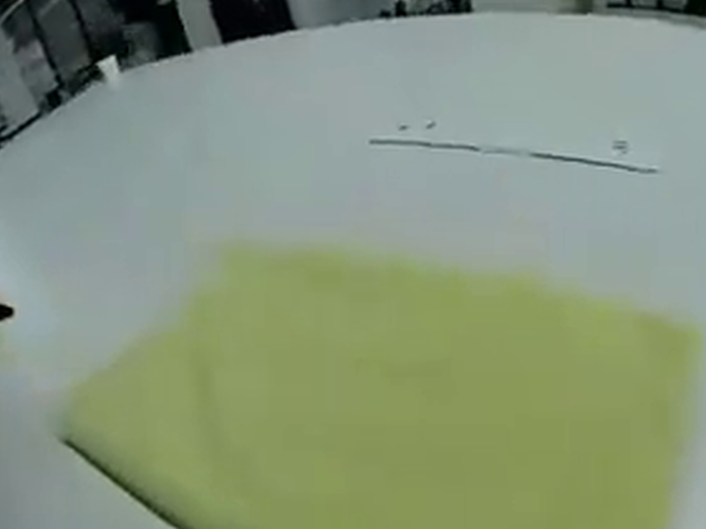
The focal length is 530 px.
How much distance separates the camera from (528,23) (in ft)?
2.681

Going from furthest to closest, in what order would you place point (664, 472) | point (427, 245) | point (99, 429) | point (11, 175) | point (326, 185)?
point (11, 175)
point (326, 185)
point (427, 245)
point (99, 429)
point (664, 472)

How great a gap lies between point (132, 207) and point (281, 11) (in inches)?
90.19

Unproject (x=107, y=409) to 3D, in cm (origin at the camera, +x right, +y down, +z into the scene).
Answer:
(-17.4, 9.5, 33.3)

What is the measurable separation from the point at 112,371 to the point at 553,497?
1.032ft

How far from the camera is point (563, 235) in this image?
35.5cm

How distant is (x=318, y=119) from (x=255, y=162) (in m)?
0.107

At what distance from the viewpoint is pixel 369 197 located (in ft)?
1.510

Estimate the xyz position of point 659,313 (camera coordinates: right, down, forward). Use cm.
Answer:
(18.0, 2.6, 27.6)

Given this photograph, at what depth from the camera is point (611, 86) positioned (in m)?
0.542

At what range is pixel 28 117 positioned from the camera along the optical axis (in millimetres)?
4841

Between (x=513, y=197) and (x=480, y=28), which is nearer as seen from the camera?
(x=513, y=197)

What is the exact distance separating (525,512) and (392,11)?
10.554 ft

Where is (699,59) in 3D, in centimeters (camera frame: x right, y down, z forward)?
(46.4, -30.3, 58.2)

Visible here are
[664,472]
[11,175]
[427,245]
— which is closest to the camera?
[664,472]

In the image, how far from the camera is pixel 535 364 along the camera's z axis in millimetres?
265

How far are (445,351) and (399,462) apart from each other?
73 mm

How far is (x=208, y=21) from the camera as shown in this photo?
288.5 cm

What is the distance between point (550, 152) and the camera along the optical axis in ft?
1.475

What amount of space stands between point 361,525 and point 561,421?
107mm

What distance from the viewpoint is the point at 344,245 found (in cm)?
40.9

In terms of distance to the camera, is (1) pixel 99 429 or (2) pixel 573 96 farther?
(2) pixel 573 96

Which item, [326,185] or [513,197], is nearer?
[513,197]
